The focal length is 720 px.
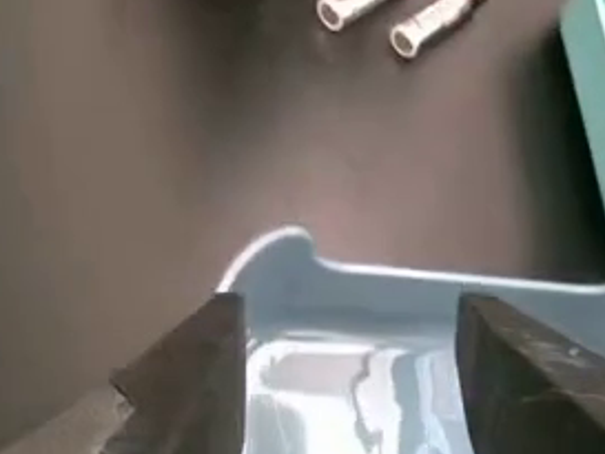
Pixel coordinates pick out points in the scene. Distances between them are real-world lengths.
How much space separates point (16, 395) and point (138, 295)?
47mm

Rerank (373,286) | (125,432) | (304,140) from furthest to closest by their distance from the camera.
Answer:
(304,140)
(373,286)
(125,432)

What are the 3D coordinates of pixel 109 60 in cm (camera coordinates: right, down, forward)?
(-7.4, -6.3, 26.9)

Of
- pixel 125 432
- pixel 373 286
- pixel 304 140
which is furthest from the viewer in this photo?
pixel 304 140

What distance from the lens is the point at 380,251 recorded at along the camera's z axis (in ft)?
0.84

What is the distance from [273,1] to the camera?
0.30 meters

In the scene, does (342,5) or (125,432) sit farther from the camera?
(342,5)

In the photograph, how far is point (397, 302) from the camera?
8.94 inches

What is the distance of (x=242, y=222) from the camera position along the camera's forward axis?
251mm

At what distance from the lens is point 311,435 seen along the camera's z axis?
21.9cm

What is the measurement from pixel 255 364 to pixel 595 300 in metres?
0.11

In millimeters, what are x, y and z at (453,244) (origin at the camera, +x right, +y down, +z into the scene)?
(55, 6, 266)

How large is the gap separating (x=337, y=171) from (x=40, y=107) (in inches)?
4.36

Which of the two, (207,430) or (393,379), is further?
(393,379)

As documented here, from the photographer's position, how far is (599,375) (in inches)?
3.04

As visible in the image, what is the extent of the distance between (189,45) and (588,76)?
0.16 metres

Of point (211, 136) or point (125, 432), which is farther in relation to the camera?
point (211, 136)

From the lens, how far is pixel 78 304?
0.742 ft

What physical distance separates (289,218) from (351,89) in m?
0.07

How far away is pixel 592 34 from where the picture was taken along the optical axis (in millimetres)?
278

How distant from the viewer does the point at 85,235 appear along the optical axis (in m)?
0.24

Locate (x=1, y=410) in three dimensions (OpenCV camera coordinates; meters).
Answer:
(-0.088, 0.054, 0.208)

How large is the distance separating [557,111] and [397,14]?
0.08 m
